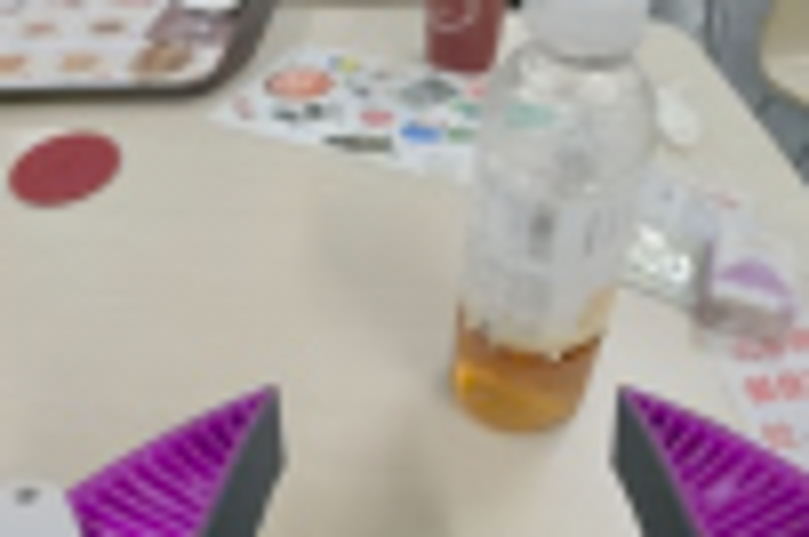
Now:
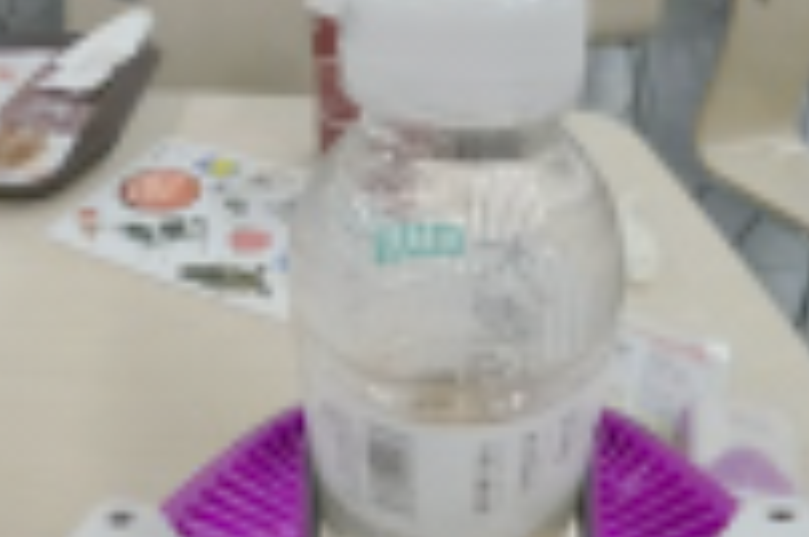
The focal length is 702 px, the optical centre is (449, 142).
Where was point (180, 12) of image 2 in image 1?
out of view
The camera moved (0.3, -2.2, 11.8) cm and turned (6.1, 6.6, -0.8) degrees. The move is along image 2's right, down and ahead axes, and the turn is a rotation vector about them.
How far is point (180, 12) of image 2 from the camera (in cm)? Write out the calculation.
Same point in image 1: out of view, so can't triangulate
Depth by eye ≈ 80.6 cm
